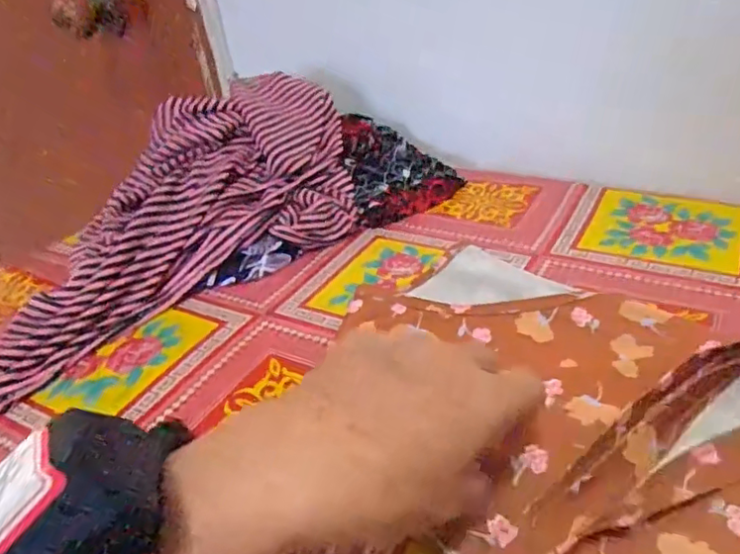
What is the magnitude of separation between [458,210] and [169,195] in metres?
0.248

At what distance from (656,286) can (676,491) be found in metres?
0.195

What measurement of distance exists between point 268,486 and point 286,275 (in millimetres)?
298

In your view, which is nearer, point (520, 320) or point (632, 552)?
point (632, 552)

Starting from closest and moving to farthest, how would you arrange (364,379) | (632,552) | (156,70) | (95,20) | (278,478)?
1. (278,478)
2. (364,379)
3. (632,552)
4. (95,20)
5. (156,70)

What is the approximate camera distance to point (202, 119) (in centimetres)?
51.8

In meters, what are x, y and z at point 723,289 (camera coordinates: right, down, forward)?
(0.245, 0.009, 0.387)

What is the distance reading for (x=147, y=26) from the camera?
0.637 meters

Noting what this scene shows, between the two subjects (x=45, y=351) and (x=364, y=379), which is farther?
(x=45, y=351)

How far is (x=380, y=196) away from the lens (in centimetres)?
52.6

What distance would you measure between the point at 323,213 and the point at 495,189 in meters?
0.172

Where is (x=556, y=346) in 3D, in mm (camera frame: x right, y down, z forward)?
(116, 44, 355)

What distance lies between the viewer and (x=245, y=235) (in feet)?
1.553

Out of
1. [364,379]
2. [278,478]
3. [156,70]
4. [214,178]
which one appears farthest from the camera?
[156,70]

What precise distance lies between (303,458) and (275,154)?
372 millimetres

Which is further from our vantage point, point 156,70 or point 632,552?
point 156,70

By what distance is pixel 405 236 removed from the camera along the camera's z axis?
499mm

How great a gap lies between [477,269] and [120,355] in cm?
26.0

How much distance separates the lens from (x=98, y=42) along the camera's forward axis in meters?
0.605

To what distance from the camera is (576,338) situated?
0.356 m

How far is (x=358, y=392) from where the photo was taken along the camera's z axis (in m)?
0.206

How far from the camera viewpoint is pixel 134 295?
44.4 cm

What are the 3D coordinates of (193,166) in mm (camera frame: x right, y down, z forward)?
(-149, -94, 499)
